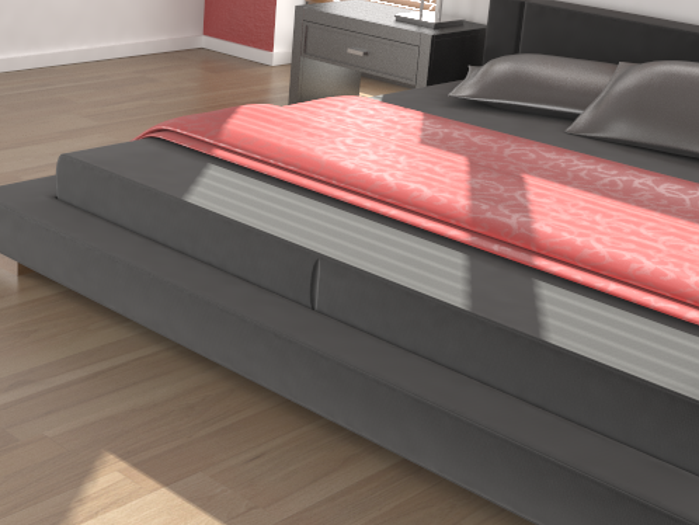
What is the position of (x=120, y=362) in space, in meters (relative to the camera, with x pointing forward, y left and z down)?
(2.76, 0.51, 0.22)

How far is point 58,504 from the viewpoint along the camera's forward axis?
221cm

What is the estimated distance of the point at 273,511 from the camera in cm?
226

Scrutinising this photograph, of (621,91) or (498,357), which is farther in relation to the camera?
(621,91)

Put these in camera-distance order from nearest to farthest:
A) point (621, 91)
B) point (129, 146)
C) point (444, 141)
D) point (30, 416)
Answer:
point (30, 416) < point (129, 146) < point (444, 141) < point (621, 91)

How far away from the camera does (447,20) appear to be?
15.8 feet

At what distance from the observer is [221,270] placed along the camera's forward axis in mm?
2850

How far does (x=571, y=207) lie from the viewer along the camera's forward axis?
2929 mm

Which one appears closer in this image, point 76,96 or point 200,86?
point 76,96

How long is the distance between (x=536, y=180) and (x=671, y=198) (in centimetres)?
33

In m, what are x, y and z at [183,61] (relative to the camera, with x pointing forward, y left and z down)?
(5.87, 0.79, -0.96)

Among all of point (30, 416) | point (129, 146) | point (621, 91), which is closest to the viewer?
point (30, 416)

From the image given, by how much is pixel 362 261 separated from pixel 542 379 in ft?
1.60

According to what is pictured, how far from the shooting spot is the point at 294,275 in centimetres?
269

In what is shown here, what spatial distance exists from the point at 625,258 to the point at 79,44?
366cm

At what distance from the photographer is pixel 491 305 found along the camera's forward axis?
2452 mm

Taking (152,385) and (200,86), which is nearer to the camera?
(152,385)

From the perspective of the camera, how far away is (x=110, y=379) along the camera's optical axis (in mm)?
2683

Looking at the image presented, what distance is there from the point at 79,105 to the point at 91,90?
0.28m

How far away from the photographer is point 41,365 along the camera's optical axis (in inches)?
107

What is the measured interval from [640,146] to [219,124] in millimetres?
1241

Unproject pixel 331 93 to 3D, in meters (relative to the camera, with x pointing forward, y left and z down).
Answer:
(5.29, 0.07, -0.72)

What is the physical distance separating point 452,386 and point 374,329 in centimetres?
26
